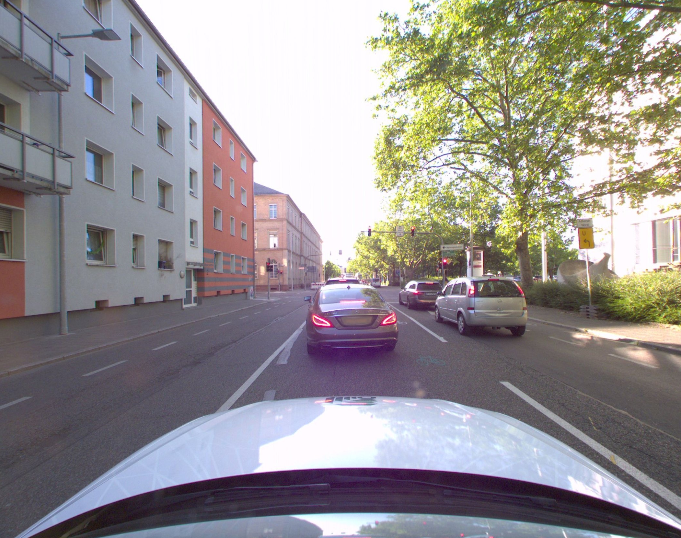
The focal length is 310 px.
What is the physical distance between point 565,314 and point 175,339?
44.6 ft

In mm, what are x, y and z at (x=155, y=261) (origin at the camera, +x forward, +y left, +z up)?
(13854, 8100, 323)

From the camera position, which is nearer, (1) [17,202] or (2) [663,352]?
(2) [663,352]

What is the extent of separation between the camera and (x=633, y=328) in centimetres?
852

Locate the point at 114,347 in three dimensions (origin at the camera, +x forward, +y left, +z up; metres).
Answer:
(8.08, 5.79, -1.98)

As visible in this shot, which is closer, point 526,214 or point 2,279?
point 2,279

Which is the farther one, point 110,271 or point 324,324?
point 110,271

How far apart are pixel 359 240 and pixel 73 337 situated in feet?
208

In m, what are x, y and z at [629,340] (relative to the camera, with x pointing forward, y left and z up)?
(7.48, -7.02, -1.73)

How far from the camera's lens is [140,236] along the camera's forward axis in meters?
13.2

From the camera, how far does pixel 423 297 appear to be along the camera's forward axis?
15.3m

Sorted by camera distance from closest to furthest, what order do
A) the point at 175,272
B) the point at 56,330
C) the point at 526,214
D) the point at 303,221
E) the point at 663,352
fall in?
the point at 663,352 < the point at 56,330 < the point at 175,272 < the point at 526,214 < the point at 303,221

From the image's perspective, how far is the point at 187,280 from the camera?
56.4 feet

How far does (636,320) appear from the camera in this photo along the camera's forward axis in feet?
30.9

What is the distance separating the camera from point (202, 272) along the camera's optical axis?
1846cm

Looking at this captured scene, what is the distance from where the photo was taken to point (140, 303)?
1310 centimetres

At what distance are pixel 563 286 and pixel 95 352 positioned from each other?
15753mm

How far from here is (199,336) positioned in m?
9.29

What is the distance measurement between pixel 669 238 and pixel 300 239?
1832 inches

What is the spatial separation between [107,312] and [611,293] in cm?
1765

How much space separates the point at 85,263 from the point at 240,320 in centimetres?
532

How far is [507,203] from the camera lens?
15791mm

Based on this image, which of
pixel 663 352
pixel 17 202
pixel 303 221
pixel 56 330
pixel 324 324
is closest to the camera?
pixel 324 324
